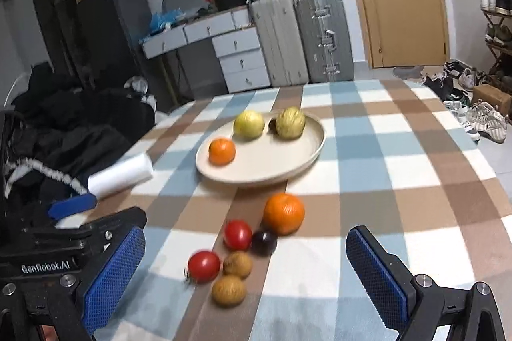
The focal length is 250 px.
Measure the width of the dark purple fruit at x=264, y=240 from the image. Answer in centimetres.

2.4 cm.

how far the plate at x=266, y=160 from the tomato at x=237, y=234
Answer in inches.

5.9 in.

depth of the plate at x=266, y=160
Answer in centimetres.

35.6 cm.

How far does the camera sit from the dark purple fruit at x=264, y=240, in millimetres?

218 mm.

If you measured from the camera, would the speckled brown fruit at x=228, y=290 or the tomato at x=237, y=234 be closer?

The speckled brown fruit.

